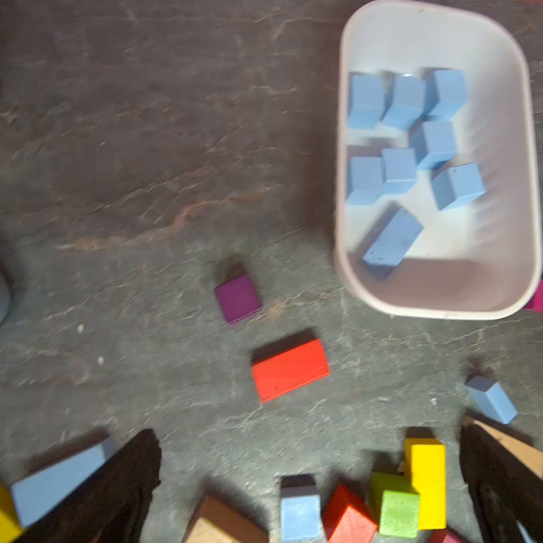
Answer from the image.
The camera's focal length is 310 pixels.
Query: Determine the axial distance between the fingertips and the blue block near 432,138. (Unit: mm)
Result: 237
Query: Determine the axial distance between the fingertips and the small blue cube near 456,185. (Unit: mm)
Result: 215
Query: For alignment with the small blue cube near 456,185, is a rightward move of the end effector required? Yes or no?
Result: Yes.
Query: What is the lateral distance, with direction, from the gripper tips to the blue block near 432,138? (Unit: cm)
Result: right by 11.2
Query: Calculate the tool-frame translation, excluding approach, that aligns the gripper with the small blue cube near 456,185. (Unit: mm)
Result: right by 133, then up by 27
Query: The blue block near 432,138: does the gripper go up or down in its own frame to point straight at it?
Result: up
